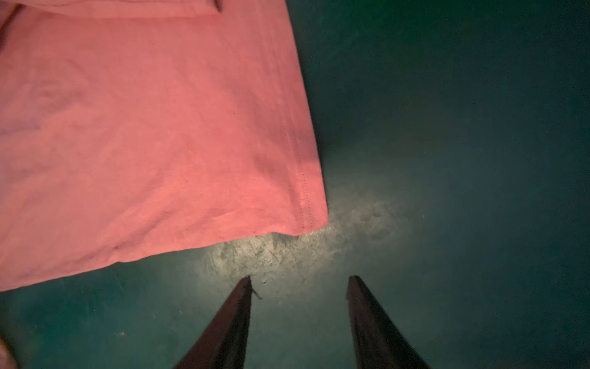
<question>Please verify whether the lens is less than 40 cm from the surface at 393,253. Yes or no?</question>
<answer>Yes</answer>
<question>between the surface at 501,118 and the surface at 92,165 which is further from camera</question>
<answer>The surface at 92,165</answer>
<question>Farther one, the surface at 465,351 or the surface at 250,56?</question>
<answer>The surface at 465,351</answer>
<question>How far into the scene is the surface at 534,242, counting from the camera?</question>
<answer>15.2 cm</answer>
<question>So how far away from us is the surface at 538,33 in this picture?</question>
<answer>12.7 cm</answer>
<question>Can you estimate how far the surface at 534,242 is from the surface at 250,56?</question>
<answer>24.2 cm</answer>
